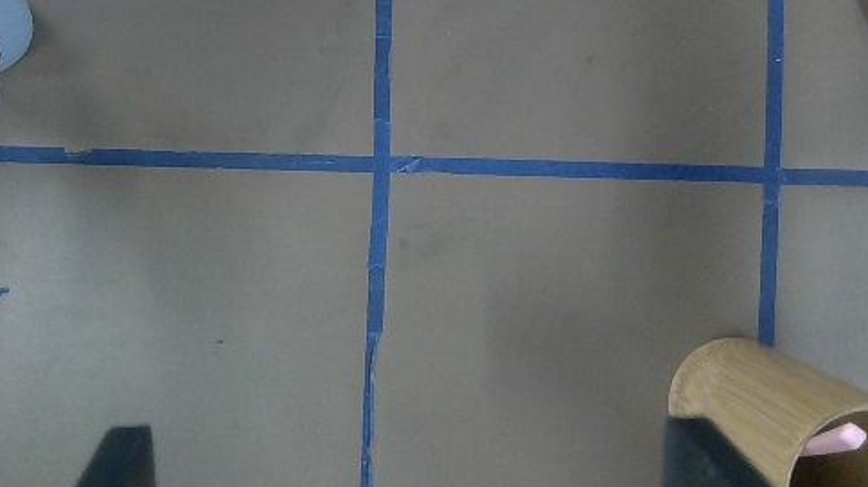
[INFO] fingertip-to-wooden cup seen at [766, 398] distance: 33.6 cm
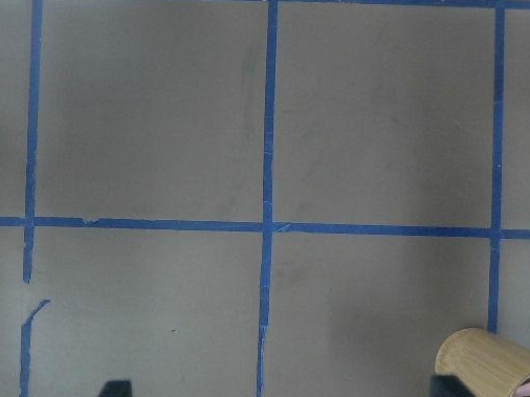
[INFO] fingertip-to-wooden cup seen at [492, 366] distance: 33.4 cm
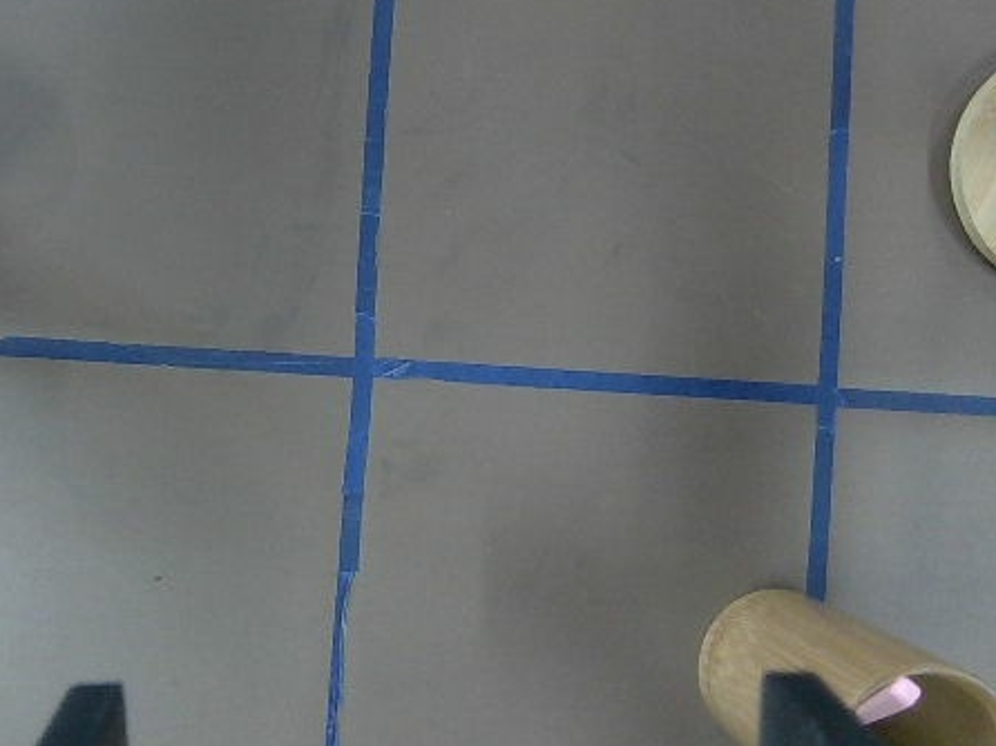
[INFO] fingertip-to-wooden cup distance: 37.9 cm
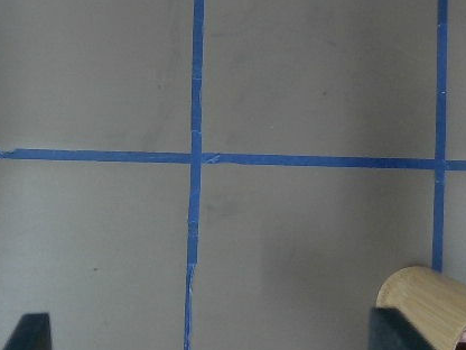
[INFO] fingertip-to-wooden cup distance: 33.1 cm
